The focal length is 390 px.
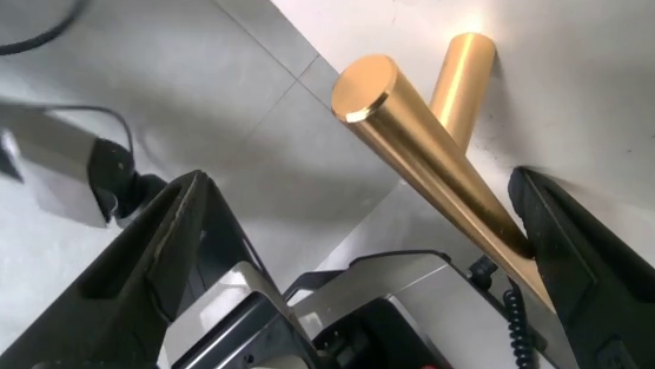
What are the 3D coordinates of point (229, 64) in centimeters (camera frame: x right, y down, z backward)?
(-14.6, -17.9, -57.8)

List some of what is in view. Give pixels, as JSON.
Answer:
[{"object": "handle", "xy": [425, 136]}]

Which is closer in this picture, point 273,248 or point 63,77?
point 63,77

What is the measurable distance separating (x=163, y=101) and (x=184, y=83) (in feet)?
0.146

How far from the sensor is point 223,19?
535mm

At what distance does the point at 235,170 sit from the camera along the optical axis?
2.325ft

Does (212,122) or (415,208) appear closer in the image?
(212,122)

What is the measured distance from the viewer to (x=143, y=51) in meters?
0.532

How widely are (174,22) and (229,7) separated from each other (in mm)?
75

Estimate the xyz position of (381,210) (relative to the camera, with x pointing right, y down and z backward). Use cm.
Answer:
(12.5, 6.0, -90.1)

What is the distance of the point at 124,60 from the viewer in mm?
534

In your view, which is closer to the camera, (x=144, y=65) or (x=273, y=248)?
(x=144, y=65)

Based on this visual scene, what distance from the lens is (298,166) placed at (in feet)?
2.454

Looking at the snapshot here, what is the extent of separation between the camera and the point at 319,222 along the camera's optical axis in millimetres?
867

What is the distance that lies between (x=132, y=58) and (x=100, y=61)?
0.041 meters

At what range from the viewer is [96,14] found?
493 millimetres

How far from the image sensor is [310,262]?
951 mm

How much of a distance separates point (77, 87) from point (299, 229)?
490 mm
